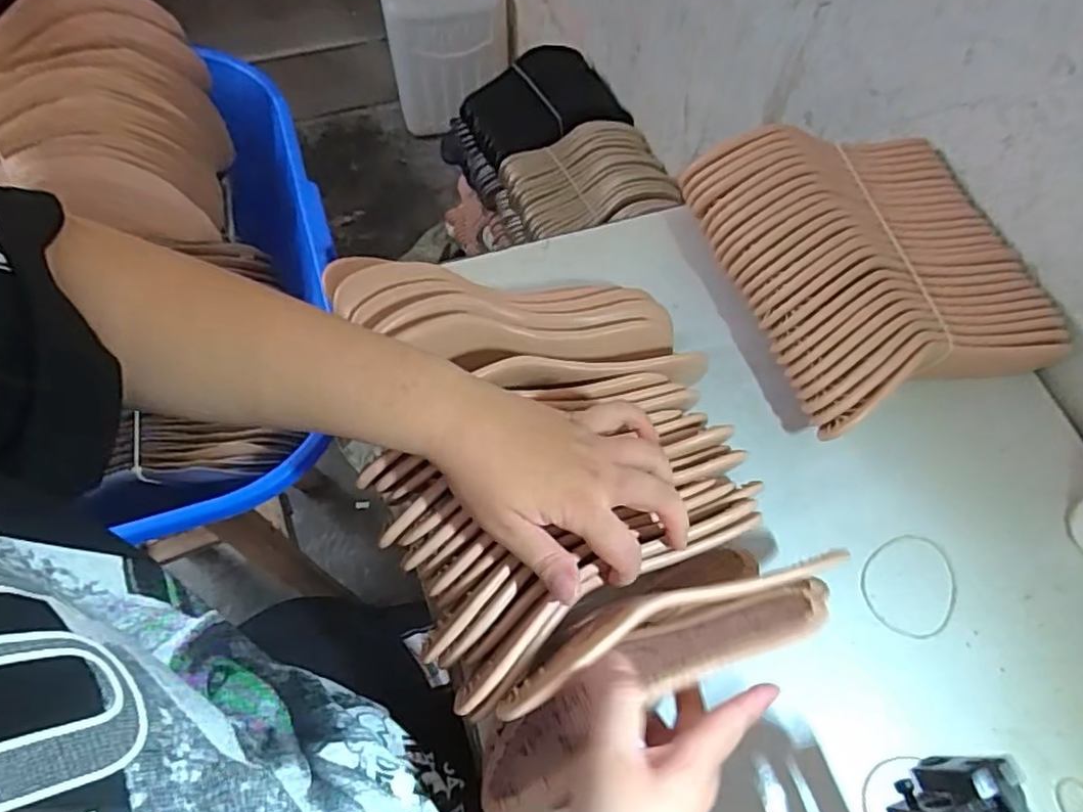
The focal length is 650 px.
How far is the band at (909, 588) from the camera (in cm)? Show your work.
Edge pixels: (909, 534), (909, 640)
True span ≈ 7.7 cm
Span in the image = 640 - 534 = 106 px
Distance = focal length × true span / span in the image = 650 × 7.7 / 106 = 47.2 cm
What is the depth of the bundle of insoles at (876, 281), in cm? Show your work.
Edge pixels: (681, 178), (1068, 349)
True span ≈ 33.8 cm
Span in the image = √((1068 - 681)² + (349 - 178)²) = 423 px
Distance = focal length × true span / span in the image = 650 × 33.8 / 423 = 51.9 cm
